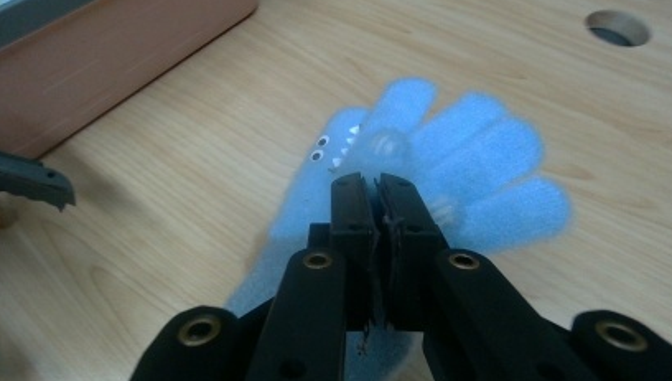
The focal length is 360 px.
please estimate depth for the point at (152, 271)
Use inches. Estimated at 7.8 in.
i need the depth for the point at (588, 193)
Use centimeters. Looks like 22.0 cm.
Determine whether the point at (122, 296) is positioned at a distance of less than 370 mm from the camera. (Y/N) Y
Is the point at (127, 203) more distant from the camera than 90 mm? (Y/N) Y
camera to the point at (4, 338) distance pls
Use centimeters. Somewhere near 18.2 cm.
